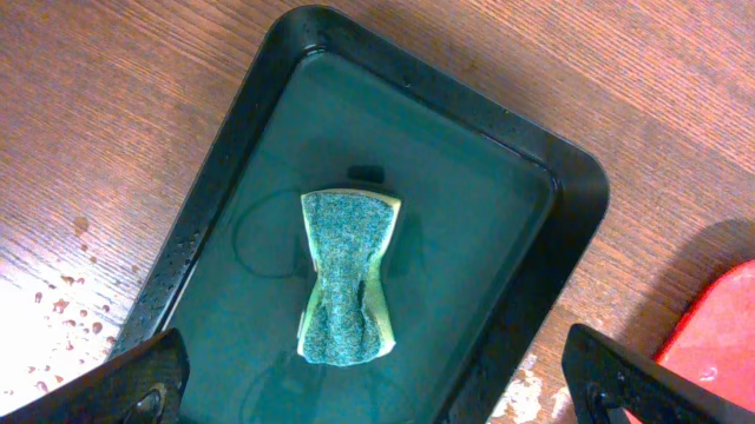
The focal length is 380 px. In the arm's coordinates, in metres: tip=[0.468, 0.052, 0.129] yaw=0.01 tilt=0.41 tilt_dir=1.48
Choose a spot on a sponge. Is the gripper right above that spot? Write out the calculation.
Sponge: pixel (349, 216)
Spot straight below the gripper: (367, 266)
Error right in the picture ≈ -0.010 m
Error up in the picture ≈ 0.027 m
Picture right, in the arm's axes = (cos(yaw), sin(yaw)) = (cos(0.01), sin(0.01)) = (1.000, 0.010)
Picture up, in the arm's axes = (-sin(yaw), cos(yaw)) = (-0.010, 1.000)
Move = error right × picture right + error up × picture up = -0.010 × (1.000, 0.010) + 0.027 × (-0.010, 1.000) = (-0.010, 0.027) m
Goal = tip + move = (0.468, 0.052) + (-0.010, 0.027) = (0.458, 0.079) m
Distance to move = √((-0.010)² + 0.027²) = 0.029 m
Lined up (within 0.02 m)? 0.029 ≥ 0.02, so no
